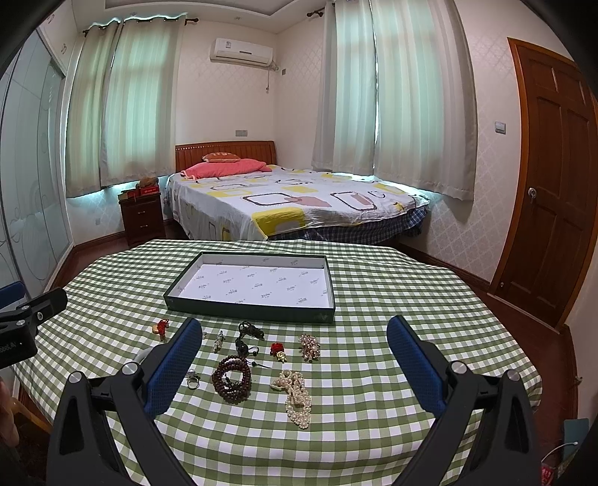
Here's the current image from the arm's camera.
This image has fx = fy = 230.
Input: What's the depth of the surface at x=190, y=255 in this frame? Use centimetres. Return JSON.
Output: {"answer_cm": 64.0}
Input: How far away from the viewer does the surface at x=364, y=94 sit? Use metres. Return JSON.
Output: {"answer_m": 1.571}
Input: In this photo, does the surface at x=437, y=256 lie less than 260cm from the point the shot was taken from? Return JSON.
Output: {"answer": true}
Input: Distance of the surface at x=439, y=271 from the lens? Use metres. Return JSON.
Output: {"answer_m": 0.579}
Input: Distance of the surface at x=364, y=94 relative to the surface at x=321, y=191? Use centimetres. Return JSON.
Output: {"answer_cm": 116.5}
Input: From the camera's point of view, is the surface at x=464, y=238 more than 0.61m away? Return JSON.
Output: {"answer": true}
